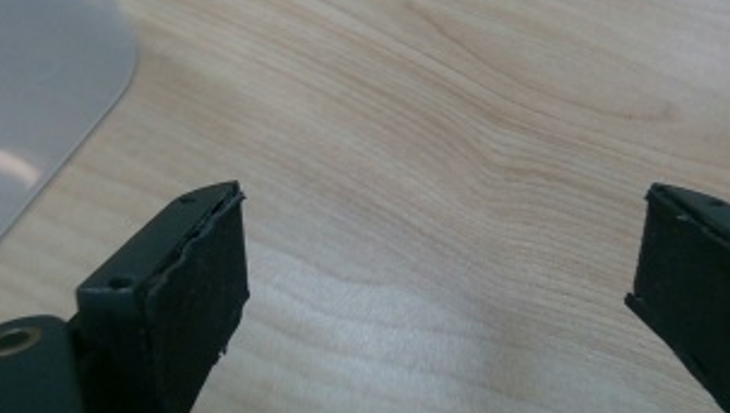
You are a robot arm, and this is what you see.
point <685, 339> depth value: 8.2 centimeters
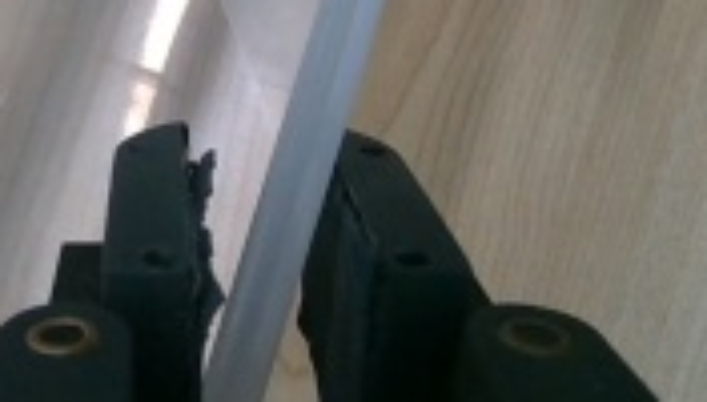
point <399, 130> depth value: 17.8 centimeters
